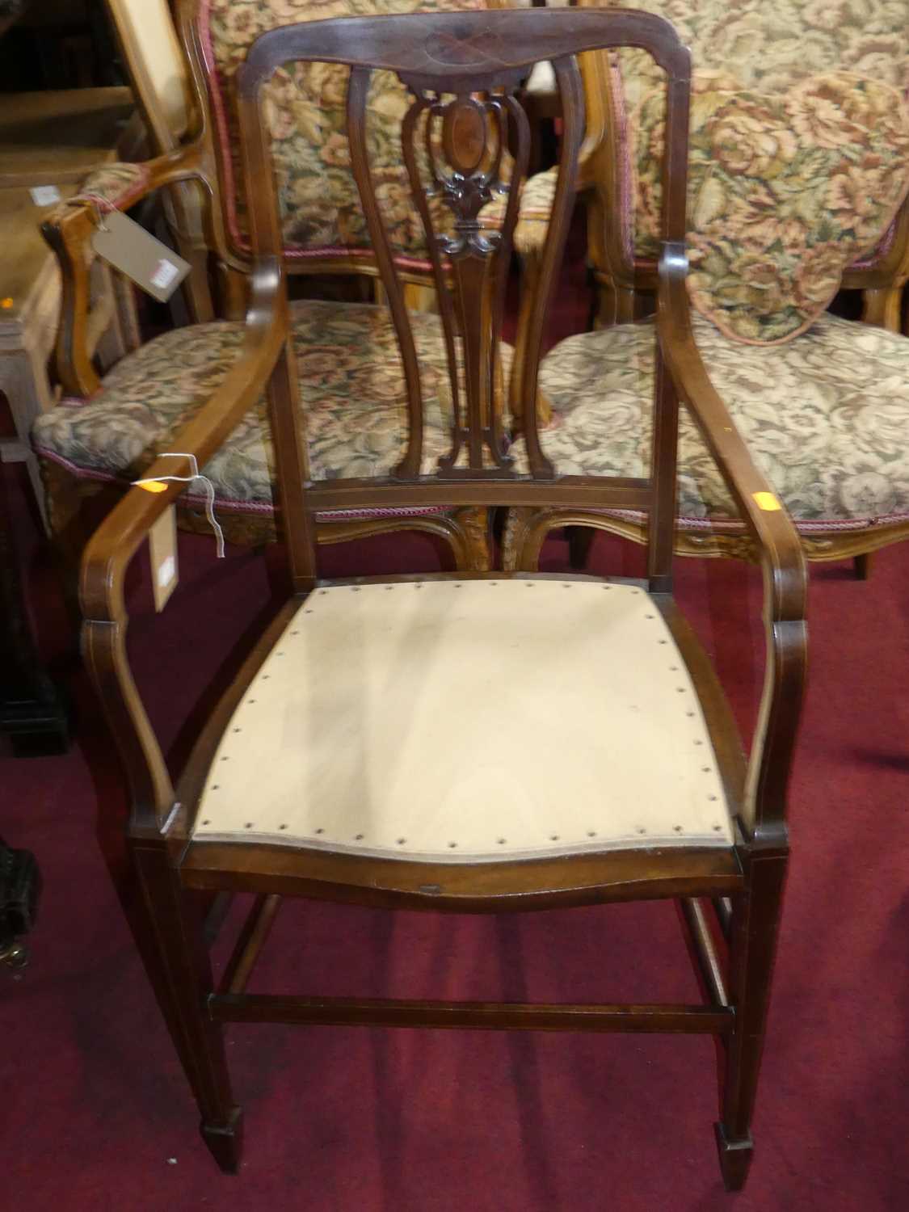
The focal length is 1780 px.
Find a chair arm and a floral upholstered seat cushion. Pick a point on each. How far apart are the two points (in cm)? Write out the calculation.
Chair arm: at (768, 544), depth ≈ 139.9 cm
Floral upholstered seat cushion: at (244, 462), depth ≈ 201.6 cm
Difference in the image plane ≈ 49.8 cm
Depth difference = 201.6 - 139.9 = 61.7 cm
Total distance = sqrt(difference in the image plane^2 + depth difference^2) = sqrt(49.8^2 + 61.7^2) = 79.3 cm
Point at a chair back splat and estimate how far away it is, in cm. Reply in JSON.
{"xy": [472, 242], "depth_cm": 167.9}
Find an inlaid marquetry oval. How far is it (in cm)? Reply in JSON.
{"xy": [465, 135], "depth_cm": 163.7}
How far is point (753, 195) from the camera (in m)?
2.123
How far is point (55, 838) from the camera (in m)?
2.130
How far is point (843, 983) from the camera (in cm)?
189.6
